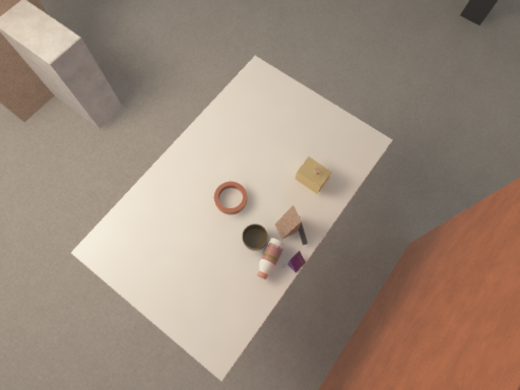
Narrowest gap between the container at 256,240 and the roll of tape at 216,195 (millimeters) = 62
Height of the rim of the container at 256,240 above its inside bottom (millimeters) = 35
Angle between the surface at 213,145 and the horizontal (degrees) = 0
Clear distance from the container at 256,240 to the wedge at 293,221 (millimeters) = 40
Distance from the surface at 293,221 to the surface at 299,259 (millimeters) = 113
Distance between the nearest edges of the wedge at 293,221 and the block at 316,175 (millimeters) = 115
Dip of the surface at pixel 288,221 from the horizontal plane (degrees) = 67
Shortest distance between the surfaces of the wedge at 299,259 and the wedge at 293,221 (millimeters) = 61
